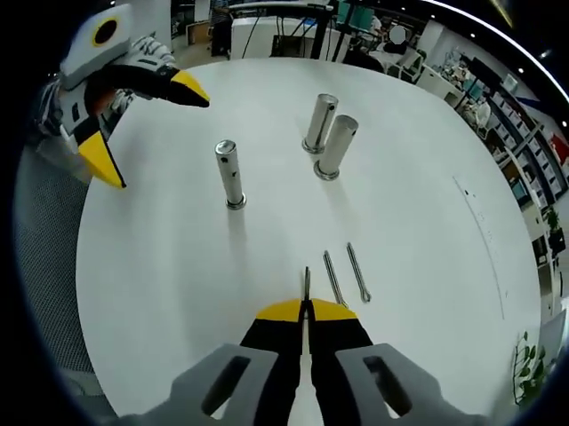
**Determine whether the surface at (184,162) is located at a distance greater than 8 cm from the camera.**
Yes

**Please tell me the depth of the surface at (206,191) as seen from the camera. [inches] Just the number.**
6.2

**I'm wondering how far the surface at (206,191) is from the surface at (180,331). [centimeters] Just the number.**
12.3

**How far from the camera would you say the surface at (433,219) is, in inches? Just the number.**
7.4

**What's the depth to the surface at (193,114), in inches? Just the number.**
8.1

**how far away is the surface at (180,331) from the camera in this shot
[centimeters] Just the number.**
10.2

